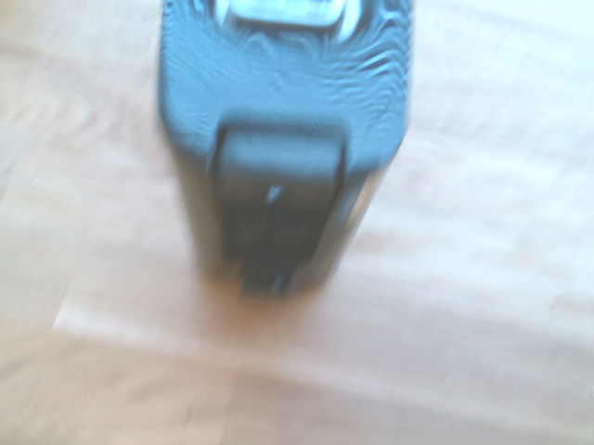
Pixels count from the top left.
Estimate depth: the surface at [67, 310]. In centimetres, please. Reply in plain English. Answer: Roughly 30.6 centimeters.
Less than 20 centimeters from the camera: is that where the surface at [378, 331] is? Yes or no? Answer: No
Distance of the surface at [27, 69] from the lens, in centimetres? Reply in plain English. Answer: I'd estimate 34.4 centimeters.
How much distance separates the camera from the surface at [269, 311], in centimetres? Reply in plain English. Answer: I'd estimate 31.6 centimeters.
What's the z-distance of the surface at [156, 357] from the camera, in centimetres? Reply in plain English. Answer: Maybe 30.3 centimeters.
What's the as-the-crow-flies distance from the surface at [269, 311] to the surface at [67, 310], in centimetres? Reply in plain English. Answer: Close to 10.9 centimeters.
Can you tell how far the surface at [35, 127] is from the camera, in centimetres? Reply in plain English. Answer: It's about 33.4 centimeters away.
